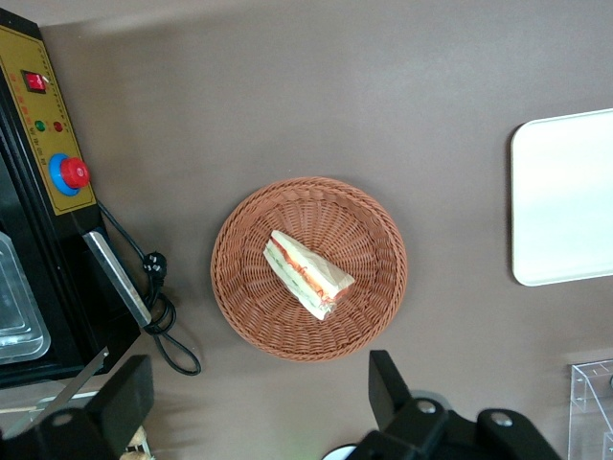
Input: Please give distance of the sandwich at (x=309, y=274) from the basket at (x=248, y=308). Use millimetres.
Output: 151 millimetres
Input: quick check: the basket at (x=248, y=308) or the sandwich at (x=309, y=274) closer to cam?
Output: the sandwich
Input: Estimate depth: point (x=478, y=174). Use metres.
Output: 0.572 metres
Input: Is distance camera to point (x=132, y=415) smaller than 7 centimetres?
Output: no
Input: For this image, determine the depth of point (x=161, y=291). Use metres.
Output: 0.620 metres
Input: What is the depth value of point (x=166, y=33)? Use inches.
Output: 20.5 inches
